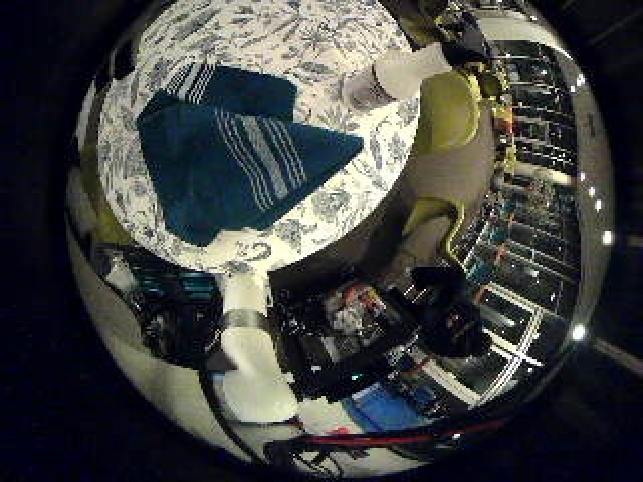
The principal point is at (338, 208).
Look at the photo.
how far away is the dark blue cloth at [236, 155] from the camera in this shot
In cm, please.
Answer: It's 14.7 centimetres away.
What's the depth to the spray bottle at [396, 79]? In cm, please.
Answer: Maybe 17.0 centimetres.
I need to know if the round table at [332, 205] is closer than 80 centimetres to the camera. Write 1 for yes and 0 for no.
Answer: 1
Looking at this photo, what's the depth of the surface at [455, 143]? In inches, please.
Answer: Depth: 22.7 inches.
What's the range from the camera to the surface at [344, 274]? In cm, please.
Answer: Roughly 152.7 centimetres from the viewpoint.
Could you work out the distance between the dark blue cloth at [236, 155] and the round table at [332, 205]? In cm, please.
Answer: About 21.8 centimetres, straight-line.
